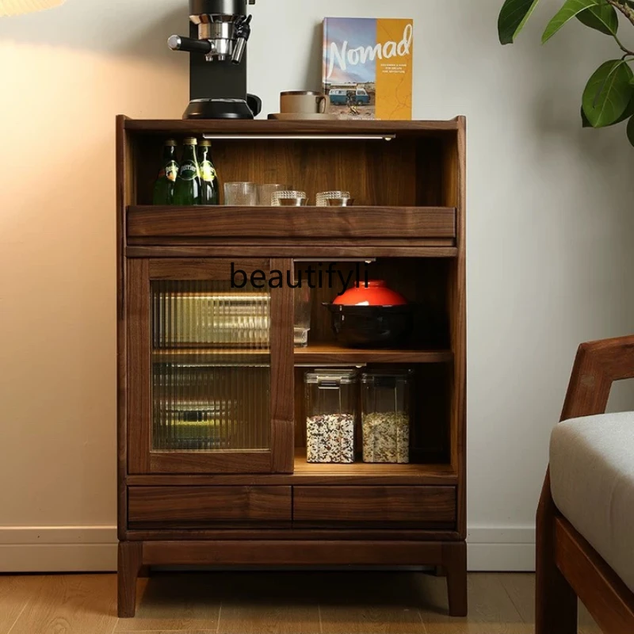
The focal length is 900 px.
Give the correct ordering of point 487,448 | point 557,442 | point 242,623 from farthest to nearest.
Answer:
1. point 487,448
2. point 242,623
3. point 557,442

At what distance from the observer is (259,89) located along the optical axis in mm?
2631

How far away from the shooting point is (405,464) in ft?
8.02

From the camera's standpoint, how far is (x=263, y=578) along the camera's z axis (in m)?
2.65

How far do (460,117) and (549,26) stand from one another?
0.30 m

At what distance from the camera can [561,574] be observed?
1.80m

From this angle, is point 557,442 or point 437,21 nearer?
point 557,442

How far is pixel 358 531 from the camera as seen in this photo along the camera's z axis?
2344mm

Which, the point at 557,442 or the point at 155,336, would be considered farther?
the point at 155,336

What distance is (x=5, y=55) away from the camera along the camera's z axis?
2.61 metres

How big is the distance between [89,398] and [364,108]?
117 centimetres

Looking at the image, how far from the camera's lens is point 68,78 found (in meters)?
2.62

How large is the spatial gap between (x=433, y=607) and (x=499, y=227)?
1103mm

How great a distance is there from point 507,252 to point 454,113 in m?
0.44

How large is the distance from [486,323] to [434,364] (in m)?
0.21

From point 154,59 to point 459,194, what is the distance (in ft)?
3.25

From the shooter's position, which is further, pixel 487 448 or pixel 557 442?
pixel 487 448

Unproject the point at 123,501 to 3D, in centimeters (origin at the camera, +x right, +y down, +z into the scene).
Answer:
(-50, 47, 232)

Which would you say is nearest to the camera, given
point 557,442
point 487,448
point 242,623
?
point 557,442

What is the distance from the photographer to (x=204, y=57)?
241 centimetres

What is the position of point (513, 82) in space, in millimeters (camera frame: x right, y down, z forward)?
(576, -688, 2652)

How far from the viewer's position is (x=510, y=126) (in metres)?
2.66

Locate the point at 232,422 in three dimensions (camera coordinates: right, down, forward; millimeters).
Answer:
(-222, 278, 2369)
